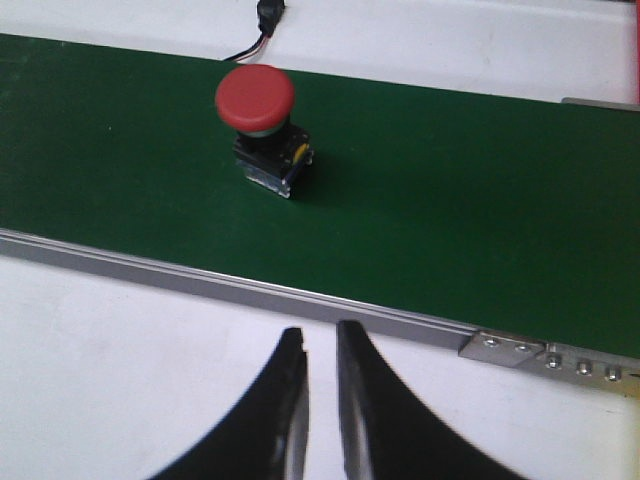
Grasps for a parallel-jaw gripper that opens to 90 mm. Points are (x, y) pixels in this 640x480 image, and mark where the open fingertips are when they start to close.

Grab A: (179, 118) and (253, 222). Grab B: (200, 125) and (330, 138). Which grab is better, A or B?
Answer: B

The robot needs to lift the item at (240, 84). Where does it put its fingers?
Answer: [[209, 145], [320, 113]]

